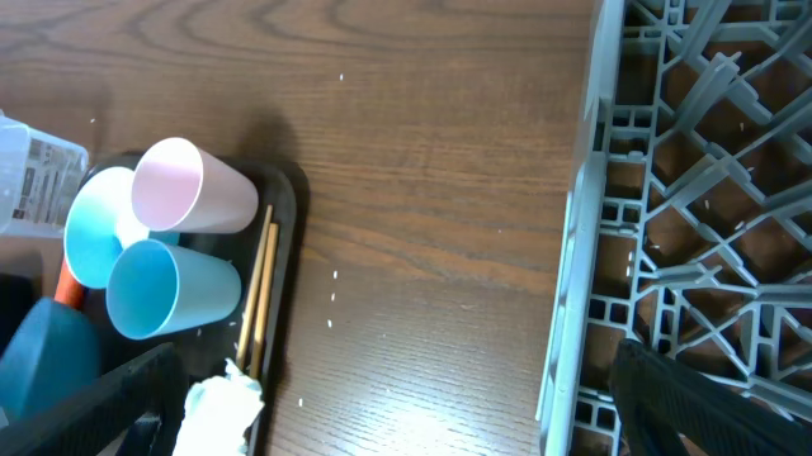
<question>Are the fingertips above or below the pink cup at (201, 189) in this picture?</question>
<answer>Below.</answer>
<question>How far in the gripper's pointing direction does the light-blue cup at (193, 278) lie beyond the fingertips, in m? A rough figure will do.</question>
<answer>0.20m.</answer>
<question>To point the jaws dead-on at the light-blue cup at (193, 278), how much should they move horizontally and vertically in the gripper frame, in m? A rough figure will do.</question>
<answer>Left 0.17m, down 0.10m.</answer>
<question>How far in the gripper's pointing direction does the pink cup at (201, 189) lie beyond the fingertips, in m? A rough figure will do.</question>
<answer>0.23m.</answer>
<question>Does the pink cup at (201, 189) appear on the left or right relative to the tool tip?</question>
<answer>Left.</answer>
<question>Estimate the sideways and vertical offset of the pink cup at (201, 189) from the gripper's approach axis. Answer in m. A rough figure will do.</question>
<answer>Left 0.16m, down 0.03m.</answer>
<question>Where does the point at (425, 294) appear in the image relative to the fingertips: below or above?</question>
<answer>Above.</answer>
